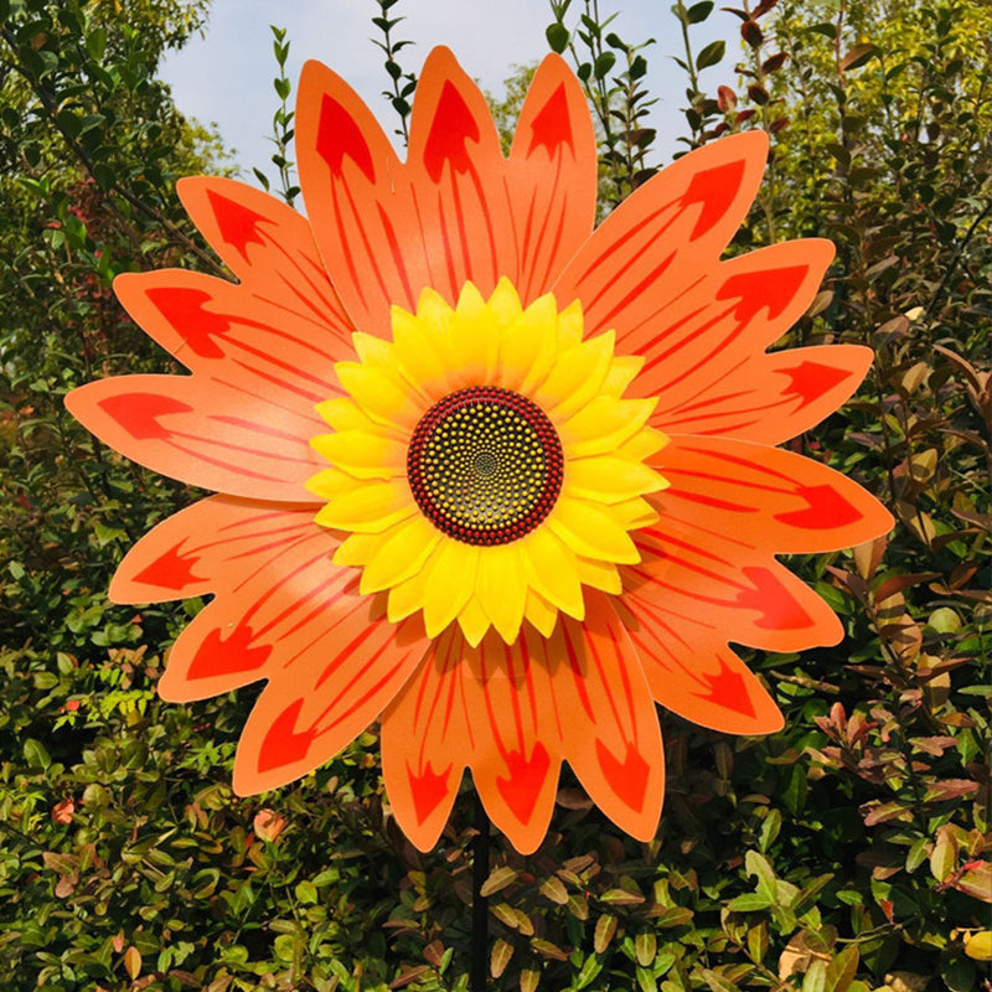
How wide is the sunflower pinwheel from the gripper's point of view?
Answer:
The width of the sunflower pinwheel is 44.0 centimeters.
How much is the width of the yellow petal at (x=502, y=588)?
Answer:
The yellow petal at (x=502, y=588) measures 2.7 centimeters across.
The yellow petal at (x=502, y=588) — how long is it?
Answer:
The maximum extent of the yellow petal at (x=502, y=588) is roughly 5.2 centimeters.
